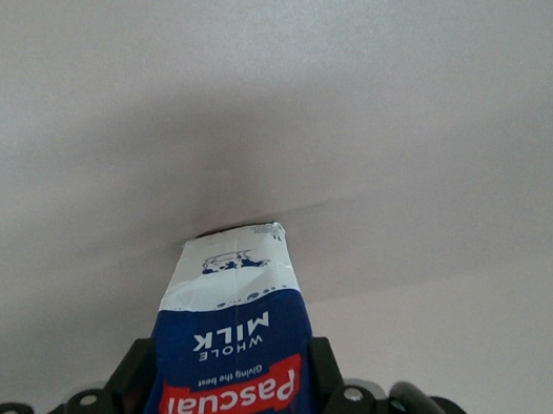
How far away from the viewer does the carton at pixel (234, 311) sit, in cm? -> 18.6
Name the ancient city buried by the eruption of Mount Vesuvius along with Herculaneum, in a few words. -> Pompeii
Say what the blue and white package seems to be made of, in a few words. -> coated paperboard
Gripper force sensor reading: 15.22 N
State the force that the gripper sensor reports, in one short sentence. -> The gripper force sensor reports 15.22 N.
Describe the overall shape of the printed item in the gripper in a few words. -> tall and boxy
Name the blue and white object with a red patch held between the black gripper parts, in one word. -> carton
